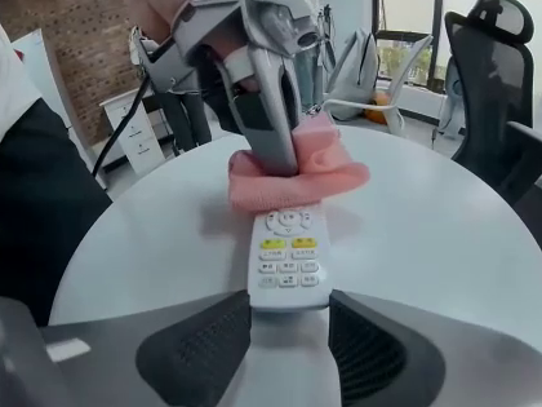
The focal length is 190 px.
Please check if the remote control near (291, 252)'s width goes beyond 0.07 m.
no

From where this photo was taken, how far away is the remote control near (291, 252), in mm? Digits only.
122

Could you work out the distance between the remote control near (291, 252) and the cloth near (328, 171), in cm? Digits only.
6.8

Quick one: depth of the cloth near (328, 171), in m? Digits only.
0.148

